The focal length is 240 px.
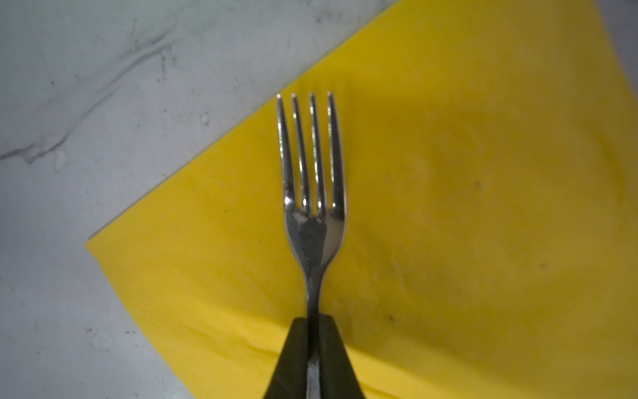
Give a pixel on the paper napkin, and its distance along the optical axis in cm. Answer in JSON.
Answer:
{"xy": [472, 151], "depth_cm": 7.6}

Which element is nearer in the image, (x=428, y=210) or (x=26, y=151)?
(x=428, y=210)

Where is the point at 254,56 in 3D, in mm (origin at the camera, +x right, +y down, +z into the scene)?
(-22, -46, 80)

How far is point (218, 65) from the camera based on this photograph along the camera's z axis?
0.082 meters

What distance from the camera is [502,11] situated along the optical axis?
6.6cm

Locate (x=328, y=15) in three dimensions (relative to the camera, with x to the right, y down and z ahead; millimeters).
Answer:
(3, -54, 73)

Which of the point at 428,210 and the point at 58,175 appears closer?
the point at 428,210

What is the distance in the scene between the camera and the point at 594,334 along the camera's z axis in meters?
0.084

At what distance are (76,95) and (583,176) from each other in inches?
7.15

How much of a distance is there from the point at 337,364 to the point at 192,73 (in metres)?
0.102

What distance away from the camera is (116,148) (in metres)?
0.097

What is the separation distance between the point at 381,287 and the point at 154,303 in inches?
4.12

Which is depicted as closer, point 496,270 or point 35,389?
point 496,270

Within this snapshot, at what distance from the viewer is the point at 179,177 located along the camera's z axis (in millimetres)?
95

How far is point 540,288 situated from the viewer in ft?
0.273

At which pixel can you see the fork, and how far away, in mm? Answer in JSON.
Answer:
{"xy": [314, 222], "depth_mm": 84}

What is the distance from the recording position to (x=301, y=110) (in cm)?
8.0

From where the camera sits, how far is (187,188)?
9.5 cm

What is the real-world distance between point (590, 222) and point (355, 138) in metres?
0.075
